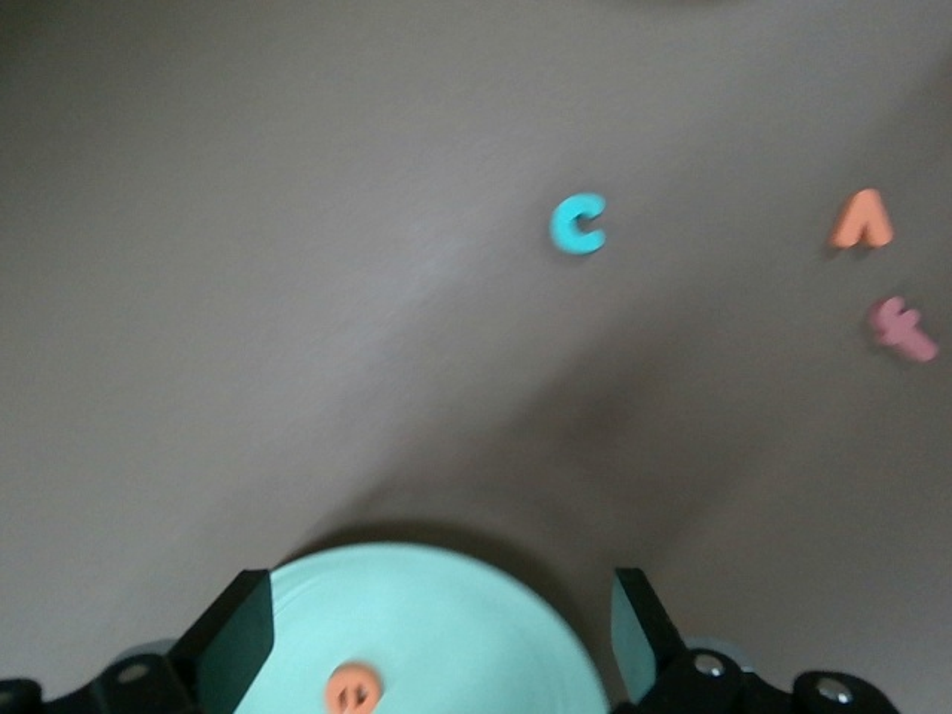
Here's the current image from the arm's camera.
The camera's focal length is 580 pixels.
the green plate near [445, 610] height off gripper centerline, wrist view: Down: 6 cm
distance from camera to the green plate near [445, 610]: 26 cm
